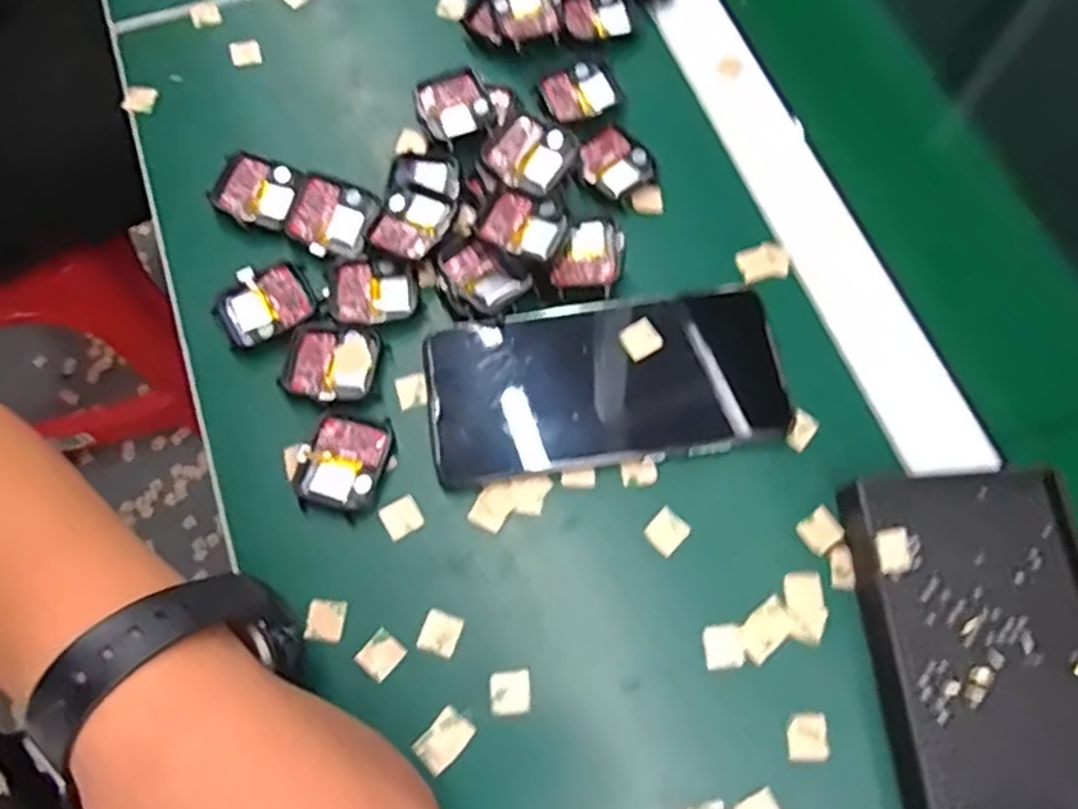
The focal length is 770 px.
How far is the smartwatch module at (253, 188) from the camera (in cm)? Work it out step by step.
Edges: (218, 179), (292, 205)
Physical span: about 4.1 cm
Span in the image = sqrt((292 - 218)^2 + (205 - 179)^2) = 78 px
Depth = focal length * physical span / span in the image = 770 * 4.1 / 78 = 40.5 cm
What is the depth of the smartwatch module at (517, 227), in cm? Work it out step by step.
Edges: (484, 211), (563, 244)
Physical span: about 4.1 cm
Span in the image = sqrt((563 - 484)^2 + (244 - 211)^2) = 86 px
Depth = focal length * physical span / span in the image = 770 * 4.1 / 86 = 36.7 cm
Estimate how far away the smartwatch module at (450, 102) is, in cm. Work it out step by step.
Edges: (419, 120), (489, 92)
Physical span: about 4.0 cm
Span in the image = sqrt((489 - 419)^2 + (120 - 92)^2) = 75 px
Depth = focal length * physical span / span in the image = 770 * 4.0 / 75 = 41.1 cm
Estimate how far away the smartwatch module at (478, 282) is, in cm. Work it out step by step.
Edges: (445, 246), (510, 311)
Physical span: about 4.4 cm
Span in the image = sqrt((510 - 445)^2 + (311 - 246)^2) = 92 px
Depth = focal length * physical span / span in the image = 770 * 4.4 / 92 = 36.8 cm
